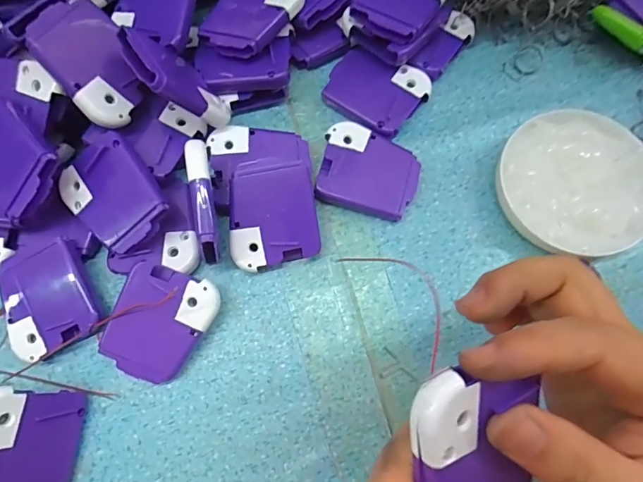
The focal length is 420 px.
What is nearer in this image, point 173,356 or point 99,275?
point 173,356

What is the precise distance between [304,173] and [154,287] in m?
0.106

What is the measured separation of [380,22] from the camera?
0.839 feet

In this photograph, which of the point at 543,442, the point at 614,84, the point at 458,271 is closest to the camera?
the point at 543,442

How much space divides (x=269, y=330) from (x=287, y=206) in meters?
0.073

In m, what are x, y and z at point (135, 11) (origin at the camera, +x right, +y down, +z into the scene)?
(-0.117, -0.144, 0.263)

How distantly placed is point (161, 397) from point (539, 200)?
24.4cm

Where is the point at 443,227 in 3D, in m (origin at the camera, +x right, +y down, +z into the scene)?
(0.076, -0.009, 0.262)

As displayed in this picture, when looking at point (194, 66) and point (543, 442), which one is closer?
point (543, 442)

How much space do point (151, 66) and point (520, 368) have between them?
0.697 feet

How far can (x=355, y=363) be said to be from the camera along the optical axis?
23.9 centimetres

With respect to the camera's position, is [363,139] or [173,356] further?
[363,139]

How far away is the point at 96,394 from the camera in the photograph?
23.6cm

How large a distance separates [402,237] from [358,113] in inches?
3.36

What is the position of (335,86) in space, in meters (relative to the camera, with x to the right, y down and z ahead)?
(0.009, -0.103, 0.280)

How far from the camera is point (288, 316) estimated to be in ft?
0.814

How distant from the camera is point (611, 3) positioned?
274 mm

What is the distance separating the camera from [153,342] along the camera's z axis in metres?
0.230

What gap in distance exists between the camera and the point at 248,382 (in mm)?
238

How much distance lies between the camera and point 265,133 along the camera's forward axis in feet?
0.858

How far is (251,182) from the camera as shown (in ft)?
0.797

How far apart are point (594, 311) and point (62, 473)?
263mm

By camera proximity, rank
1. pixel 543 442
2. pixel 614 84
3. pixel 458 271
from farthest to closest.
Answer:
pixel 614 84, pixel 458 271, pixel 543 442
